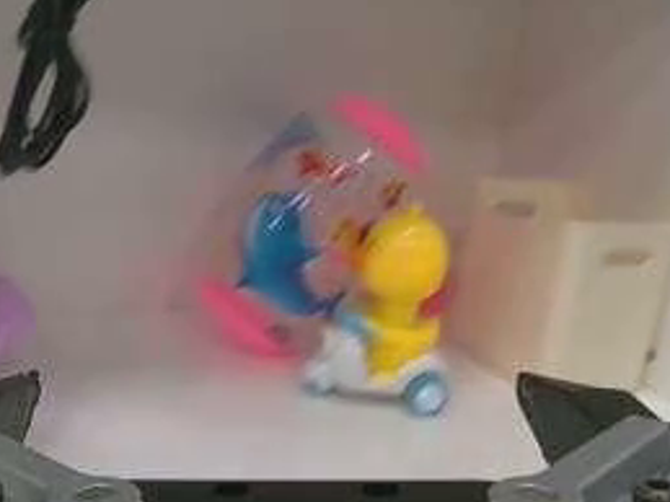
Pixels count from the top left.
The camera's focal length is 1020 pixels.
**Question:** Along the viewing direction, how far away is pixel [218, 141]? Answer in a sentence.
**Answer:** The camera is separated from pixel [218, 141] by 27.5 inches.

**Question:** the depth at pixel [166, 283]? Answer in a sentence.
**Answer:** The distance from the camera to pixel [166, 283] is 28.1 inches.

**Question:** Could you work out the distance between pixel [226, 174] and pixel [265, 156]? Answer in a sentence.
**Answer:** A straight line from pixel [226, 174] to pixel [265, 156] would be 1.9 inches long.

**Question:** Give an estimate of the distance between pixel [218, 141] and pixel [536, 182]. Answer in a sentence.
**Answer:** A straight line from pixel [218, 141] to pixel [536, 182] would be 9.3 inches long.

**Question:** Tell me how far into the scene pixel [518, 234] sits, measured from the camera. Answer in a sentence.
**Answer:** Pixel [518, 234] has a depth from the camera of 26.9 inches.

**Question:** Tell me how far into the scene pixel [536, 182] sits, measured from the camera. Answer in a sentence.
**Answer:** Pixel [536, 182] lies at roughly 29.8 inches from the camera.

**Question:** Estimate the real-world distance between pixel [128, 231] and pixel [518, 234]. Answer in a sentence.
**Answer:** Pixel [128, 231] and pixel [518, 234] sit about 10.3 inches from each other.

